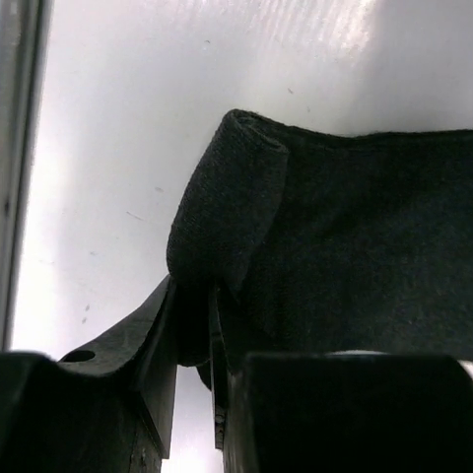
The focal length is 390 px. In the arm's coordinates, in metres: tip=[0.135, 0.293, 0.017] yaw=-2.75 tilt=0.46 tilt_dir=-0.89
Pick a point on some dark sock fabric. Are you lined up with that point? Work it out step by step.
Dark sock fabric: pixel (371, 241)
Where the gripper would land: (194, 282)
Gap right in the picture ≈ 0.064 m
Gap up in the picture ≈ 0.020 m
Picture right, in the arm's axes = (cos(yaw), sin(yaw)) = (cos(-2.75), sin(-2.75)) = (-0.924, -0.382)
Picture up, in the arm's axes = (-sin(yaw), cos(yaw)) = (0.382, -0.924)
Move = gap right × picture right + gap up × picture up = 0.064 × (-0.924, -0.382) + 0.020 × (0.382, -0.924) = (-0.051, -0.043) m
Target = tip + move = (0.135, 0.293) + (-0.051, -0.043) = (0.084, 0.250) m
Distance to move = √((-0.051)² + (-0.043)²) = 0.067 m
Lined up (within 0.02 m)? 0.067 ≥ 0.02, so no
